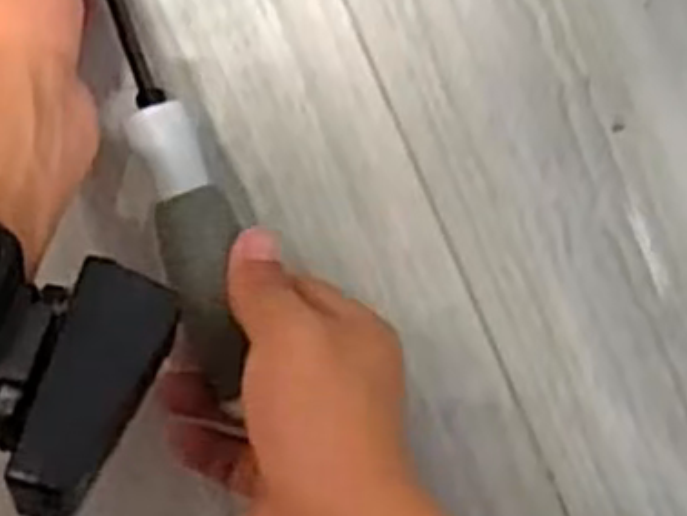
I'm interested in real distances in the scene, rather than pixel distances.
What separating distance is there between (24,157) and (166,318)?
6.2 cm

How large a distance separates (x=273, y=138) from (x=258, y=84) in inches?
0.85

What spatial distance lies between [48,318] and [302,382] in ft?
0.25

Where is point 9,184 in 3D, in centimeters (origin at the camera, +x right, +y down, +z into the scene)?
(-9.4, -2.1, 35.9)

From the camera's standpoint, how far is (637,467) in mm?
504

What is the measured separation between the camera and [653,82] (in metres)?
0.49

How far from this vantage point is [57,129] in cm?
37.9

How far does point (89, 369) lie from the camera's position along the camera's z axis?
34.9cm

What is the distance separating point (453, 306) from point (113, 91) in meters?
0.15

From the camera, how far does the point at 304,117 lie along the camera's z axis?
18.84 inches

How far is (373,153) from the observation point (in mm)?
483

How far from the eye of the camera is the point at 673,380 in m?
0.50

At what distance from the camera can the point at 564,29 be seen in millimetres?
483

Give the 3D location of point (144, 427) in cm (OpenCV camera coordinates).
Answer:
(-7.6, 6.5, 48.9)

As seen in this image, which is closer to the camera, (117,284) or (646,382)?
(117,284)

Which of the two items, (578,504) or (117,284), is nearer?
(117,284)

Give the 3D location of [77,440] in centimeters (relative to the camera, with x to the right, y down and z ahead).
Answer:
(-7.1, 4.9, 34.4)

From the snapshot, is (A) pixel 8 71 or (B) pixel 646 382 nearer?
(A) pixel 8 71

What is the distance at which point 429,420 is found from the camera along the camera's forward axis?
495 millimetres

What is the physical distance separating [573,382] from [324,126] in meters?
0.14

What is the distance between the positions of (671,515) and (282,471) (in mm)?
206
